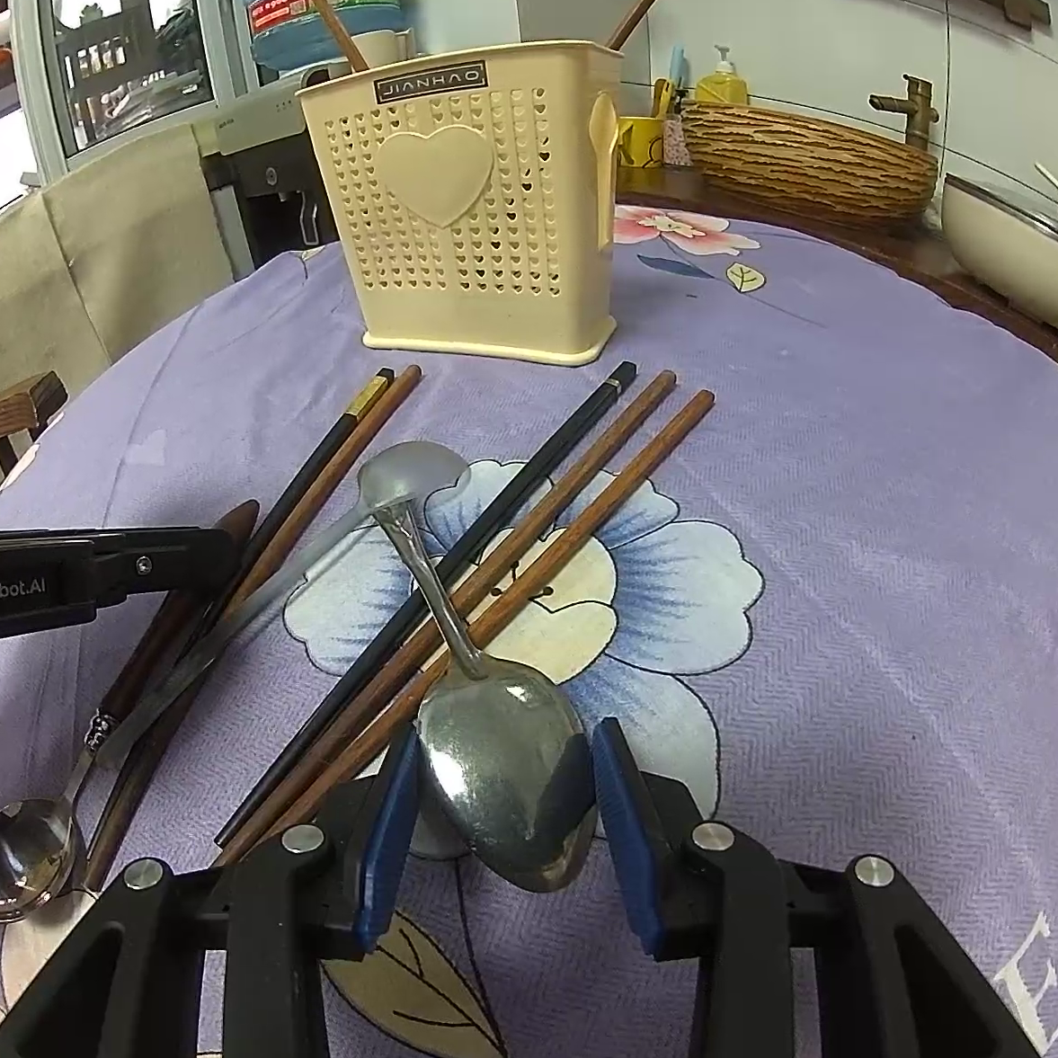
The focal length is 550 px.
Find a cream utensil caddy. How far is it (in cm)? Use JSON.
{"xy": [468, 168], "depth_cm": 17.8}
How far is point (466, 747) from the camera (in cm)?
11.3
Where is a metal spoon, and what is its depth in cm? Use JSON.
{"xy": [503, 741], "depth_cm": 11.4}
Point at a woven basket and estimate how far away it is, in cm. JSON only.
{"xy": [833, 173], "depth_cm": 41.6}
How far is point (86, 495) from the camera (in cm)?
22.3
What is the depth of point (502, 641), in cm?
14.9
